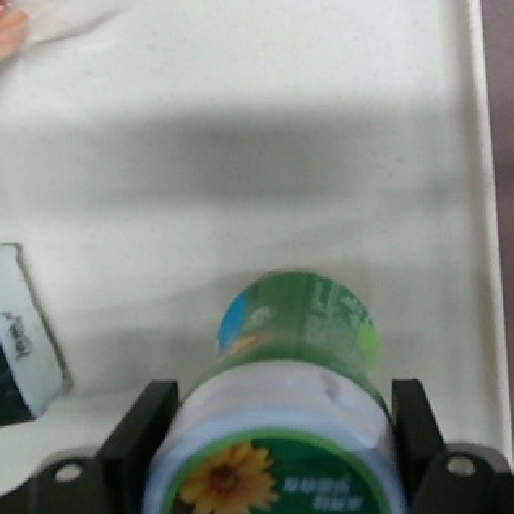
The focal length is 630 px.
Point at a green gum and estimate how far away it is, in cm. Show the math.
Pixel: (282, 454)
Edge pixels: (174, 424), (389, 424)
Size in pixels = 389 - 174 = 215 px
Physical size ≈ 4.4 cm
Distance = focal length · physical size / size in pixels = 630 · 4.4 / 215 = 12.9 cm
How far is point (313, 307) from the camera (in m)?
0.173
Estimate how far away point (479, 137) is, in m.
0.192
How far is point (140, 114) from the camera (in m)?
0.194
